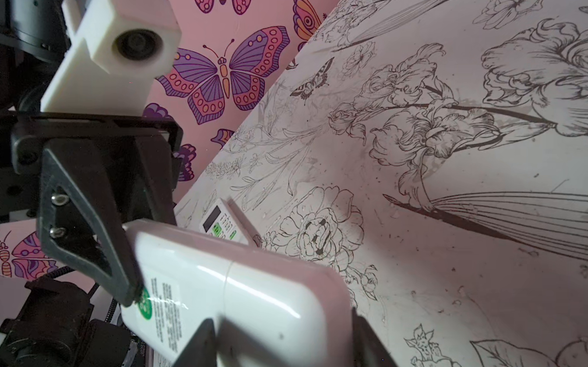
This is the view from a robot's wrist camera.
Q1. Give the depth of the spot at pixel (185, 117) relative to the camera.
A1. ~61.1cm.

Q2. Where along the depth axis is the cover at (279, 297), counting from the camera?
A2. ~8.0cm.

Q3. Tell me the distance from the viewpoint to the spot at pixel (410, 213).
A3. ~23.9cm.

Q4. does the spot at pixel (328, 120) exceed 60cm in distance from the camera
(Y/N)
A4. N.

